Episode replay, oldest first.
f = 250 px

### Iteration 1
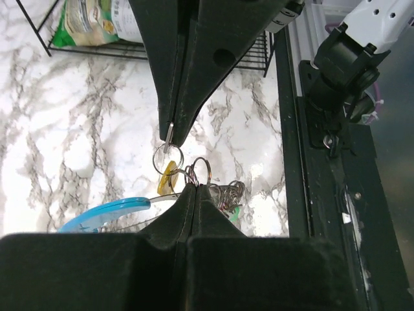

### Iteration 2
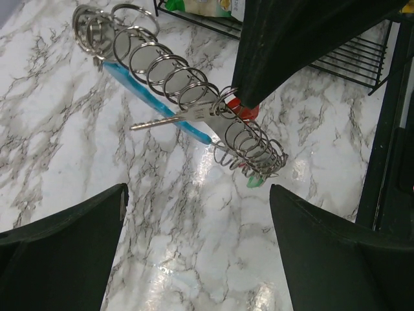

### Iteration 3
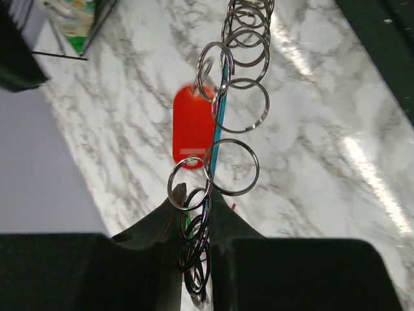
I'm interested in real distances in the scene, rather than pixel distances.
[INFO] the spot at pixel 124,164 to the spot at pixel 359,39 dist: 50.5 centimeters
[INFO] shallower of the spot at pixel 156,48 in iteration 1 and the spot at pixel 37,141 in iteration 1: the spot at pixel 156,48 in iteration 1
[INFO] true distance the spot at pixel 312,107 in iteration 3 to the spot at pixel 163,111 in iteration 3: 27.3 centimeters
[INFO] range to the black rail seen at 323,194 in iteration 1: 39.9 centimeters
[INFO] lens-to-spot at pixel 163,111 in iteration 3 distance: 48.8 centimeters
